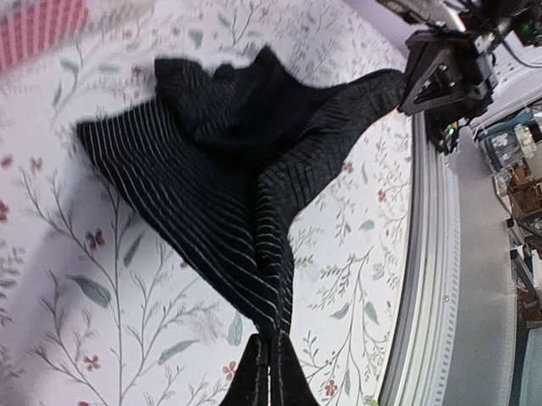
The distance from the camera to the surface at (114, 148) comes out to 19.8 centimeters.
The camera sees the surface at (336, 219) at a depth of 29.8 centimeters.
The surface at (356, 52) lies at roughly 47.0 centimeters from the camera.
